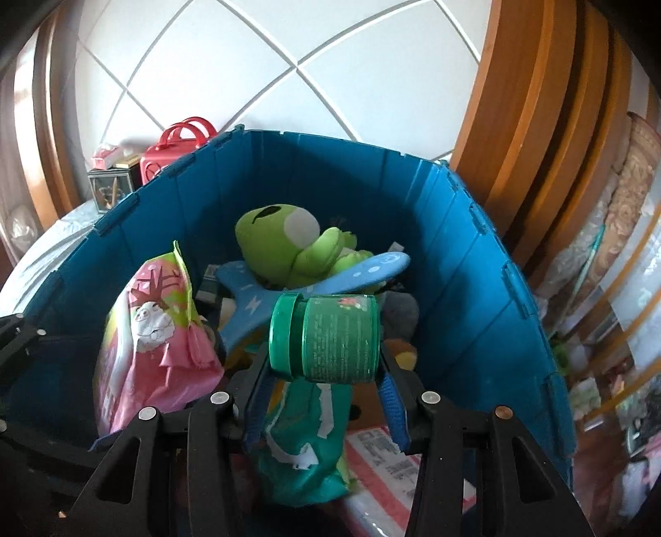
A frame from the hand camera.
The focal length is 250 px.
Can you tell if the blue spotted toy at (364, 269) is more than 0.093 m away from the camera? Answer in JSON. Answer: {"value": true}
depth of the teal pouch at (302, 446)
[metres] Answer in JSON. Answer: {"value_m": 0.132}
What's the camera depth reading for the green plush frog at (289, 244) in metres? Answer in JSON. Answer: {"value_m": 0.287}
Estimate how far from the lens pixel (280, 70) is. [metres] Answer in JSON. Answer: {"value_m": 0.469}
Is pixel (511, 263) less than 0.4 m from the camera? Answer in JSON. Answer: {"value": true}
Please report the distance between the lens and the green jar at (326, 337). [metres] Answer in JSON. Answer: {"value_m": 0.093}
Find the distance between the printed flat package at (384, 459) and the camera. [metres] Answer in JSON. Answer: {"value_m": 0.150}
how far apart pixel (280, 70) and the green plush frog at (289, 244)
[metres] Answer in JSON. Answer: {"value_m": 0.526}
